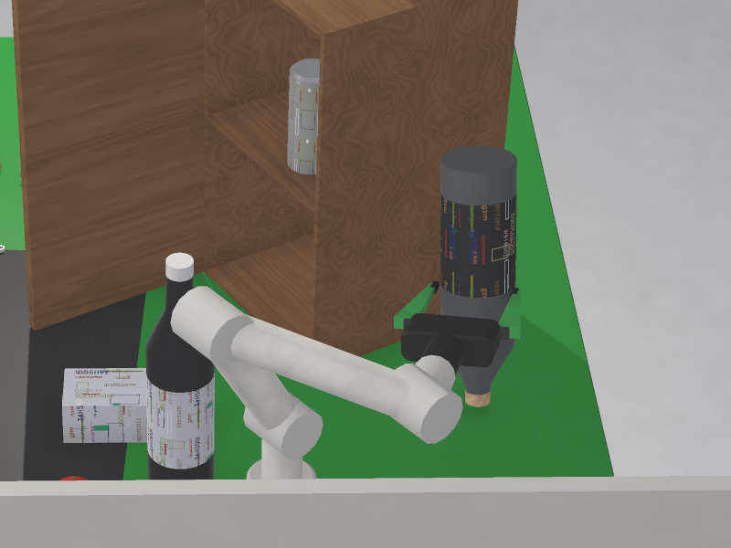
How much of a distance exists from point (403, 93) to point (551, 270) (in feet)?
1.510

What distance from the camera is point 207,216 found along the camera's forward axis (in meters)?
2.847

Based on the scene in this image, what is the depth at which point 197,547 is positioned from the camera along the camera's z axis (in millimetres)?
2041

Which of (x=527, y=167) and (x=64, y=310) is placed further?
(x=527, y=167)

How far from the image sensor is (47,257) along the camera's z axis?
2731mm

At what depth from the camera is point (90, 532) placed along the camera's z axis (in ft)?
6.635

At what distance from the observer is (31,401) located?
2.673m

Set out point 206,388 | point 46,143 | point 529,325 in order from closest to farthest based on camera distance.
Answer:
point 206,388 < point 46,143 < point 529,325

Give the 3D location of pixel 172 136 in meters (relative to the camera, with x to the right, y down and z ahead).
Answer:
(-0.237, -0.169, 2.748)

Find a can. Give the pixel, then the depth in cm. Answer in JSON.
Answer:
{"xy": [303, 116], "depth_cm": 260.7}

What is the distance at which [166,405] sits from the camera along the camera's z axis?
8.111 ft

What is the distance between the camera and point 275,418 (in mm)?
2437

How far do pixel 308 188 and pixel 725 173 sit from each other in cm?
219.4

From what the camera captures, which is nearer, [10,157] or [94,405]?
[94,405]

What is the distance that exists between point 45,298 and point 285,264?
330 millimetres

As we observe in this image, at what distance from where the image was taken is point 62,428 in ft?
8.641

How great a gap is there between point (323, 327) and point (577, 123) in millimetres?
2197

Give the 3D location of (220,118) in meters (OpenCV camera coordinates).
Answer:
(-0.178, -0.192, 2.755)
